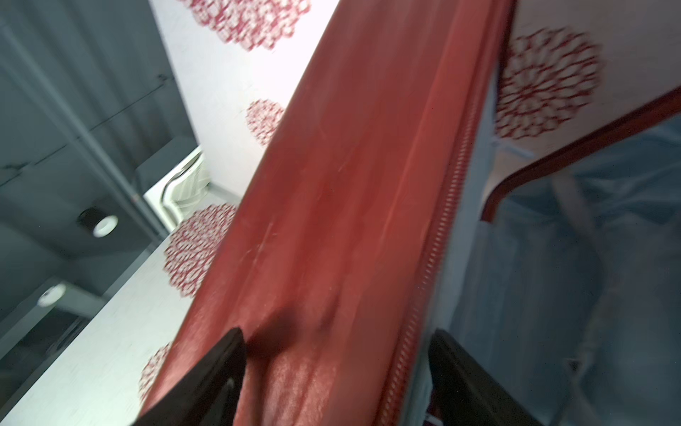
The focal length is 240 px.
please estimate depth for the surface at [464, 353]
7.9 cm.
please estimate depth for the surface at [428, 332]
9.6 cm.
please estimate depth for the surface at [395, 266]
9.5 cm.
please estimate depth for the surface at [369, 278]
9.7 cm.
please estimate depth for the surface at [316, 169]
11.7 cm.
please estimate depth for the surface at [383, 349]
8.7 cm.
